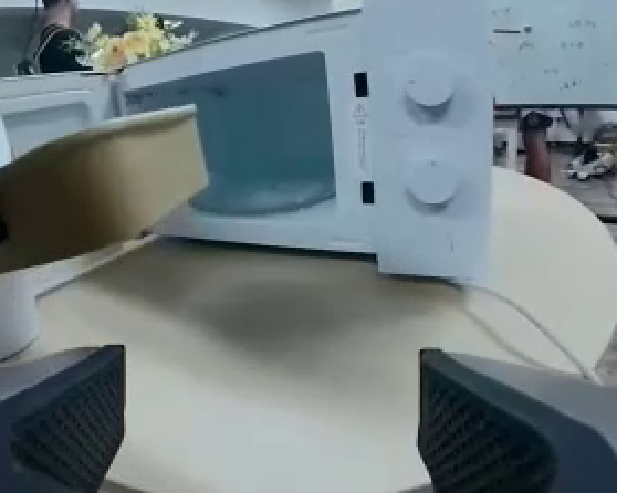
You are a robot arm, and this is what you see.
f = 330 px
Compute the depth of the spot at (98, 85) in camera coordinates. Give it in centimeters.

Approximately 34.1 centimeters.

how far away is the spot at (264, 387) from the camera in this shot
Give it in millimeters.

Approximately 227 millimeters.

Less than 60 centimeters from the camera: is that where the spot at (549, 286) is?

yes

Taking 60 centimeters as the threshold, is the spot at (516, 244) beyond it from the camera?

no

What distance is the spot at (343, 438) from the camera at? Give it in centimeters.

The depth is 18.8 centimeters.

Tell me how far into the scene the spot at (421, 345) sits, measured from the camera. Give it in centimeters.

Depth: 25.0 centimeters.

